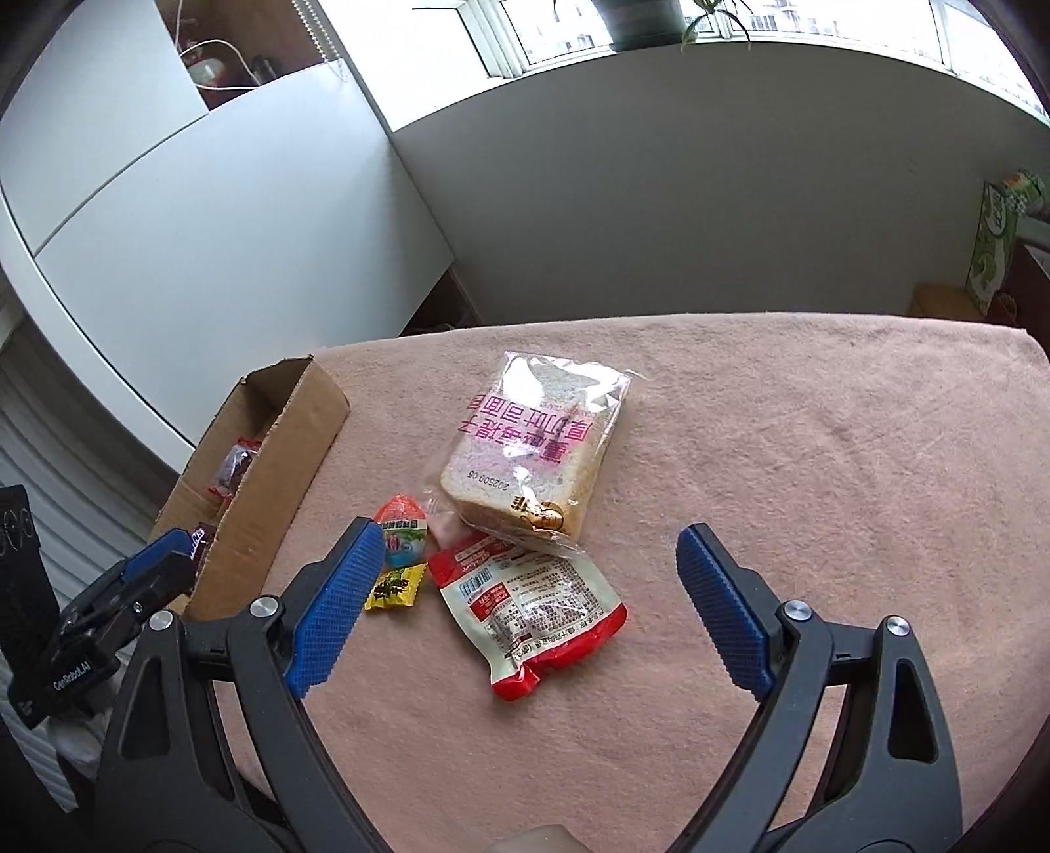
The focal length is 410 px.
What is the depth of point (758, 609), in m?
0.068
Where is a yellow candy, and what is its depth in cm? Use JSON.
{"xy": [395, 588], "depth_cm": 20.6}
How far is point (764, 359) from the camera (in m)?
0.225
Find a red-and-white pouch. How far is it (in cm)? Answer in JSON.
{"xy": [533, 611], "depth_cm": 17.0}
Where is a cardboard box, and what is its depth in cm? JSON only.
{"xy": [289, 404], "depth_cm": 28.6}
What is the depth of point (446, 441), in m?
0.283
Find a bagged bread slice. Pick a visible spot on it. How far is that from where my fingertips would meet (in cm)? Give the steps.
Where the fingertips would meet: pixel (530, 525), depth ≈ 12.9 cm
Bagged bread slice: pixel (519, 472), depth ≈ 19.8 cm
Ahead = object depth - fingertip depth = 19.8 - 12.9 = 6.9 cm
Right of the fingertips ≈ -0.5 cm
Down from the fingertips ≈ -0.8 cm
Straight-line distance = √(ahead² + right² + down²) = √(6.9² + (-0.5)² + (-0.8)²) = 7.0 cm
